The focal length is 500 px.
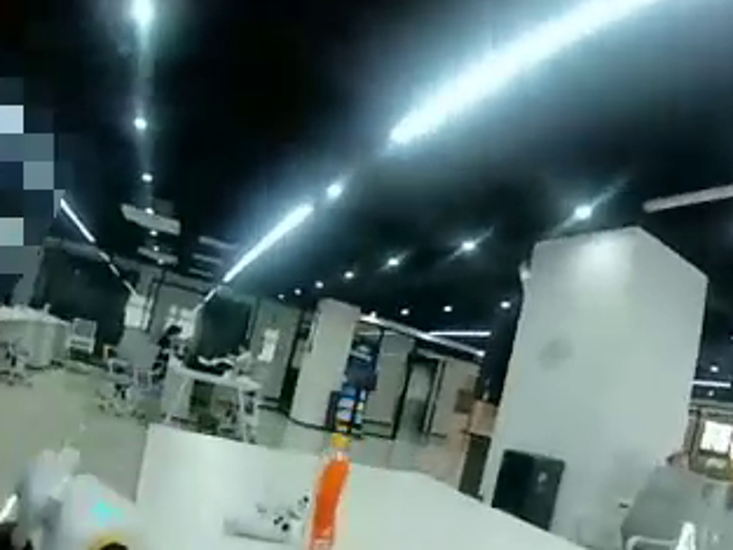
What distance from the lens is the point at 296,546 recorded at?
834 mm

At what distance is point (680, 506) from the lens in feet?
6.097

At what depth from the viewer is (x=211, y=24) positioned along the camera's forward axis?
9.243 ft

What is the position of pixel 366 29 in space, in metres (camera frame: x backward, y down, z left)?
(-2.579, -1.411, 0.044)

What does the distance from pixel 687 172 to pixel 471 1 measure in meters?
1.693

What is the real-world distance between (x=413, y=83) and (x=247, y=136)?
1.736m

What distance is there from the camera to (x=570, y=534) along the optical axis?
2570 millimetres

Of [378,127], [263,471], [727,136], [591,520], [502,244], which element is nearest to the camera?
[263,471]

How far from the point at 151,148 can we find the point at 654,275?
462.5cm

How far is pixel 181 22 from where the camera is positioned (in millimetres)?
2829

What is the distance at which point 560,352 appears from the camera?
3279mm

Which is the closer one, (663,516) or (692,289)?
(663,516)

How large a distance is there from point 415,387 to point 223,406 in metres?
2.469

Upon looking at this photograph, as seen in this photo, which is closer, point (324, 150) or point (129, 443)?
point (324, 150)

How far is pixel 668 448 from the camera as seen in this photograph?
2.925 meters

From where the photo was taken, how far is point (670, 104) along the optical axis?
2213mm

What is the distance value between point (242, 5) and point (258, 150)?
5.630 feet

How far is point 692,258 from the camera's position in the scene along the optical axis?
3.411 meters

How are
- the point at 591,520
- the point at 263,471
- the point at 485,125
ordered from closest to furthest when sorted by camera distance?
the point at 263,471, the point at 591,520, the point at 485,125

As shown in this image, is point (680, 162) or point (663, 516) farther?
point (680, 162)

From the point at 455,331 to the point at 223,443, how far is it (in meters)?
4.128

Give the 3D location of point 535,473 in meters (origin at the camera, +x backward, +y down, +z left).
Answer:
(-2.745, 1.220, -1.033)

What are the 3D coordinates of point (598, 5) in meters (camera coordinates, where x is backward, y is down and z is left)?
(-1.609, -1.124, -0.853)
